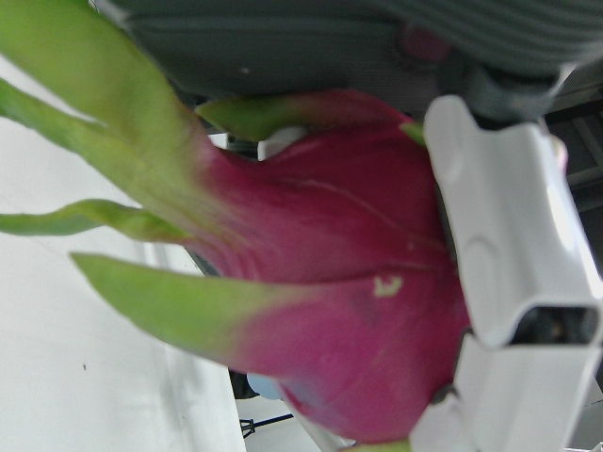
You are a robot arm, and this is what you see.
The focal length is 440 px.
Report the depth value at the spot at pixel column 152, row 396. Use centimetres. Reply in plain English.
Seen from the camera, the spot at pixel column 152, row 396 lies at a depth of 71.1 centimetres.
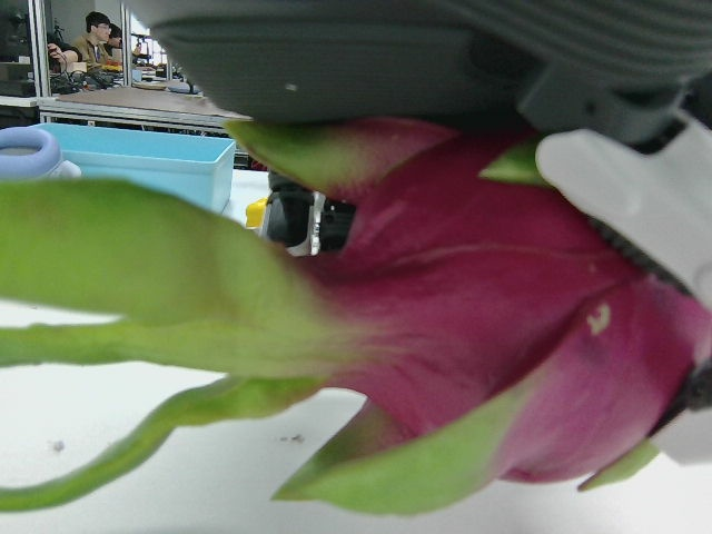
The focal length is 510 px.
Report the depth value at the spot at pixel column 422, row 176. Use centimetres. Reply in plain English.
Seen from the camera, the spot at pixel column 422, row 176 lies at a depth of 9.2 centimetres.
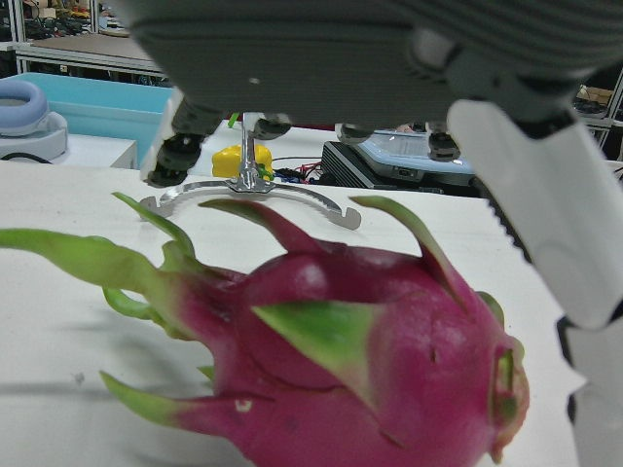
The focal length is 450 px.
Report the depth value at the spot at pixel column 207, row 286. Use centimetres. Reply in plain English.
Seen from the camera, the spot at pixel column 207, row 286 lies at a depth of 18.7 centimetres.
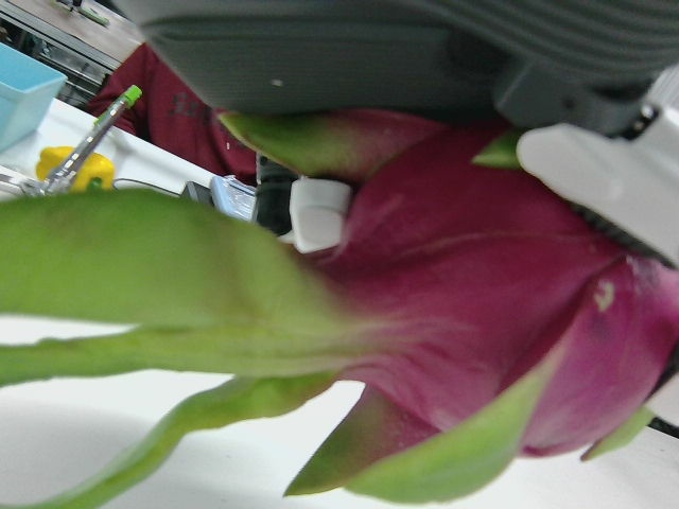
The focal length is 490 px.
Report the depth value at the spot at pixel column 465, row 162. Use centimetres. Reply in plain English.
Seen from the camera, the spot at pixel column 465, row 162 lies at a depth of 8.9 centimetres.
